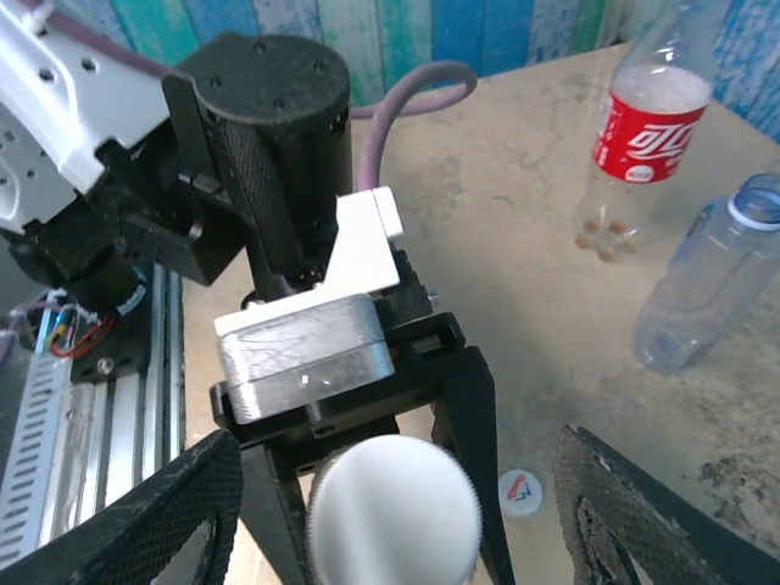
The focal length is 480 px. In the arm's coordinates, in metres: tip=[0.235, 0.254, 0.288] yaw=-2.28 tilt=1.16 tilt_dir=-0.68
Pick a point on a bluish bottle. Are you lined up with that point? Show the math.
Bluish bottle: pixel (726, 258)
Where the gripper would land if lowered straight down: (397, 454)
Gap right in the picture ~ 0.194 m
Gap up in the picture ~ 0.162 m
Picture right, in the arm's axes = (cos(yaw), sin(yaw)) = (cos(-2.28), sin(-2.28)) = (-0.651, -0.759)
Picture up, in the arm's axes = (-sin(yaw), cos(yaw)) = (0.759, -0.651)
Move = gap right * picture right + gap up * picture up = 0.194 * (-0.651, -0.759) + 0.162 * (0.759, -0.651) = (-0.003, -0.253) m
Goal = tip + move = (0.235, 0.254) + (-0.003, -0.253) = (0.232, 0.001) m
Distance to move = sqrt((-0.003)**2 + (-0.253)**2) = 0.253 m
Lined up (within 0.02 m)? 0.253 >= 0.02, so no
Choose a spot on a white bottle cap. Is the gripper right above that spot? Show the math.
White bottle cap: pixel (394, 508)
Where the gripper would land if lowered straight down: (397, 454)
Gap right in the picture ~ -0.001 m
Gap up in the picture ~ -0.010 m
Picture right, in the arm's axes = (cos(yaw), sin(yaw)) = (cos(-2.28), sin(-2.28)) = (-0.651, -0.759)
Picture up, in the arm's axes = (-sin(yaw), cos(yaw)) = (0.759, -0.651)
Move = gap right * picture right + gap up * picture up = -0.001 * (-0.651, -0.759) + (-0.010) * (0.759, -0.651) = (-0.007, 0.007) m
Goal = tip + move = (0.235, 0.254) + (-0.007, 0.007) = (0.228, 0.261) m
Distance to move = sqrt((-0.007)**2 + 0.007**2) = 0.010 m
Lined up (within 0.02 m)? 0.010 < 0.02, so yes
